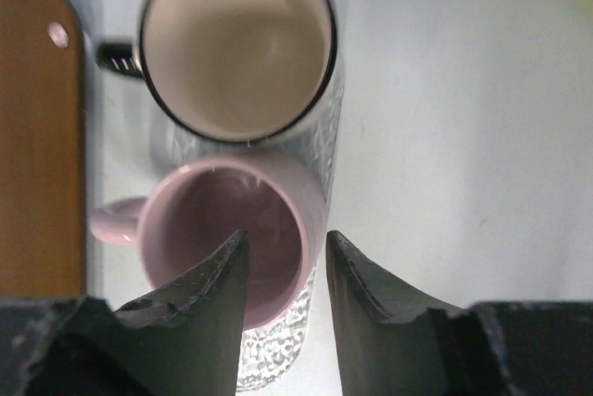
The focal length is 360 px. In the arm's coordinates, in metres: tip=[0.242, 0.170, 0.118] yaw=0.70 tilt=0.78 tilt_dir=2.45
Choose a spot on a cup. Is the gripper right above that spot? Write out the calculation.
Cup: pixel (249, 70)
Spot straight below the gripper: (294, 228)
Error right in the picture ≈ -0.043 m
Error up in the picture ≈ 0.091 m
Picture right, in the arm's axes = (cos(yaw), sin(yaw)) = (cos(0.70), sin(0.70)) = (0.765, 0.644)
Picture up, in the arm's axes = (-sin(yaw), cos(yaw)) = (-0.644, 0.765)
Move = error right × picture right + error up × picture up = -0.043 × (0.765, 0.644) + 0.091 × (-0.644, 0.765) = (-0.091, 0.042) m
Goal = tip + move = (0.242, 0.170) + (-0.091, 0.042) = (0.151, 0.212) m
Length of the move = √((-0.091)² + 0.042²) = 0.100 m
Lined up (within 0.02 m)? 0.100 ≥ 0.02, so no
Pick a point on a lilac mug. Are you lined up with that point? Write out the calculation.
Lilac mug: pixel (252, 191)
Spot straight below the gripper: (294, 228)
Error right in the picture ≈ -0.043 m
Error up in the picture ≈ 0.008 m
Picture right, in the arm's axes = (cos(yaw), sin(yaw)) = (cos(0.70), sin(0.70)) = (0.765, 0.644)
Picture up, in the arm's axes = (-sin(yaw), cos(yaw)) = (-0.644, 0.765)
Move = error right × picture right + error up × picture up = -0.043 × (0.765, 0.644) + 0.008 × (-0.644, 0.765) = (-0.038, -0.022) m
Goal = tip + move = (0.242, 0.170) + (-0.038, -0.022) = (0.204, 0.148) m
Length of the move = √((-0.038)² + (-0.022)²) = 0.044 m
Lined up (within 0.02 m)? 0.044 ≥ 0.02, so no
